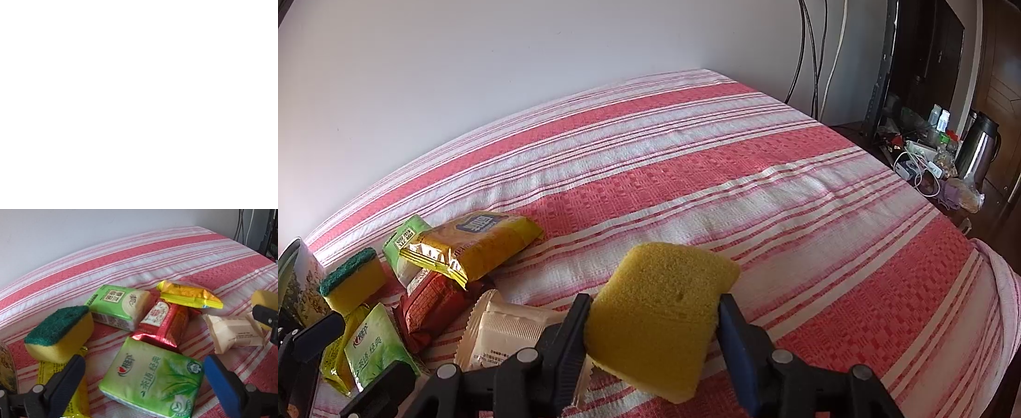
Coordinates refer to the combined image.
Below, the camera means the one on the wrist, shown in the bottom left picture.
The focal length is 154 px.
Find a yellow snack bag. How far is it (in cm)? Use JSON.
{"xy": [188, 295], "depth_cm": 13.8}
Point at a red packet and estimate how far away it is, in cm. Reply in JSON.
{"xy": [165, 325], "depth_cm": 13.9}
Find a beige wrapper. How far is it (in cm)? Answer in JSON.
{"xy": [234, 334], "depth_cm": 12.9}
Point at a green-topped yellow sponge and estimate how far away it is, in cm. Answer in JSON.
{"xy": [60, 334], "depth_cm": 10.9}
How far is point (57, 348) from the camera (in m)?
0.106
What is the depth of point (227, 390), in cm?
6.8
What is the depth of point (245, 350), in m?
0.136
